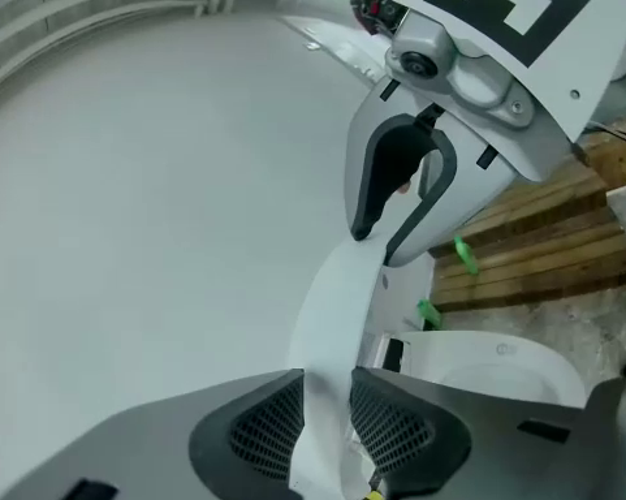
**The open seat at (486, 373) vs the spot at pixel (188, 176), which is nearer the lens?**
I'd say the open seat at (486, 373).

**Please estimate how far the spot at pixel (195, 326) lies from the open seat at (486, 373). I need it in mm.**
Looks like 741 millimeters.

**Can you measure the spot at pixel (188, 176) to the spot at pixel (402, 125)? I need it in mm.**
It's about 699 millimeters.

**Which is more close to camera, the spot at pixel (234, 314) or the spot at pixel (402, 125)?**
It looks like the spot at pixel (402, 125) is nearer.

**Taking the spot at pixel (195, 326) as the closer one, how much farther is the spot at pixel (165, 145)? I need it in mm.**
by 104 millimeters

